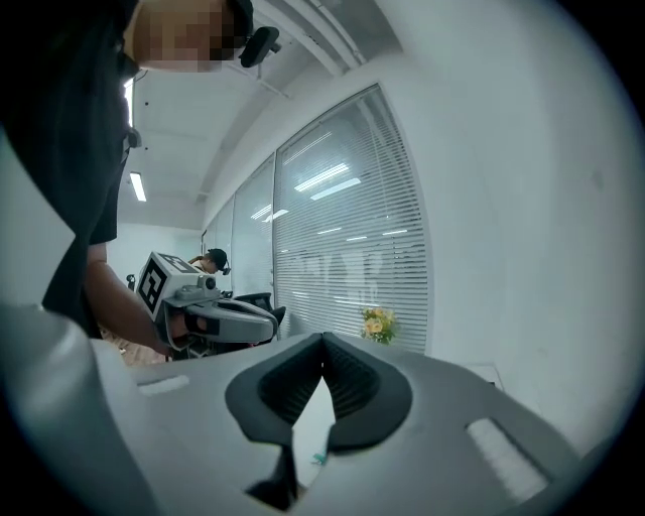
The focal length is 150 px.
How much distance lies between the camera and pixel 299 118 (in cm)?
117.4

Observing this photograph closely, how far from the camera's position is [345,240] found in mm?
847

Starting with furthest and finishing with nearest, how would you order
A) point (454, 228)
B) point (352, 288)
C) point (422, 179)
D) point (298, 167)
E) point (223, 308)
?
point (298, 167)
point (352, 288)
point (422, 179)
point (454, 228)
point (223, 308)

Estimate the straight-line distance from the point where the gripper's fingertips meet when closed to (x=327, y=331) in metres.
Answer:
0.891

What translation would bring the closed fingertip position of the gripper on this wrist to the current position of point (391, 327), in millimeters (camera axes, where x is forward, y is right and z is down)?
(481, 295, 242)

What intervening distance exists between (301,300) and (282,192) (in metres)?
0.924

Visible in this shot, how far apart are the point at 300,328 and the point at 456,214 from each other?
1138 millimetres

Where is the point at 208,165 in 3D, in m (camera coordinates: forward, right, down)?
(2.608, -2.567, -2.043)

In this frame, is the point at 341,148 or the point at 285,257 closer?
the point at 341,148

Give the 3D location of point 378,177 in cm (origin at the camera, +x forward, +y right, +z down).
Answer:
(73.0, 28.9, -42.3)

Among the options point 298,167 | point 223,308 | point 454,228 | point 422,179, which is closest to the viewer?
point 223,308

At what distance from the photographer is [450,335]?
1.550 ft

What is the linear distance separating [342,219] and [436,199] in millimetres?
498

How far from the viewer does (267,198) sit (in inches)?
56.27

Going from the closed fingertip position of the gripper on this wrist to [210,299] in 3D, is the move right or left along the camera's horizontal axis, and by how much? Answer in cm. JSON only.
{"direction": "left", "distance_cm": 15.2}

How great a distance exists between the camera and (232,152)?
251.1 cm

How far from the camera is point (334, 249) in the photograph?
2.938 feet

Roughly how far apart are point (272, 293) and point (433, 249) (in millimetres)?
1209

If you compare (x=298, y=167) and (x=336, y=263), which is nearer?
(x=336, y=263)

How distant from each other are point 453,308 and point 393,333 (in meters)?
0.266

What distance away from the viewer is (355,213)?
2.672 ft

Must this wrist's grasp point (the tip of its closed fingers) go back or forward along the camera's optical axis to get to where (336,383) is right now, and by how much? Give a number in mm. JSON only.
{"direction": "back", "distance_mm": 21}

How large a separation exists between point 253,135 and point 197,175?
2.203 m

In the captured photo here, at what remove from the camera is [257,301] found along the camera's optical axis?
2.922 ft

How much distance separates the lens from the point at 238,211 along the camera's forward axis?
193.5 cm

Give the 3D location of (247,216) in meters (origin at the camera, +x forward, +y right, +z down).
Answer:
(1.715, -0.931, -0.507)

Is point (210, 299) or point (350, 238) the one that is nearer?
point (210, 299)
